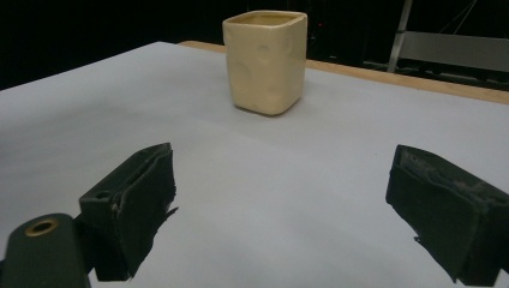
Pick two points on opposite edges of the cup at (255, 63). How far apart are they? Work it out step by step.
Physical size ≈ 9.9 cm
Edges: (227, 63), (305, 63)
Size in pixels = 305 - 227 = 78 px
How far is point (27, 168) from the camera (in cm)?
28.1
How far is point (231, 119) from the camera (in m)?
0.339
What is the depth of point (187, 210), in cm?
22.2
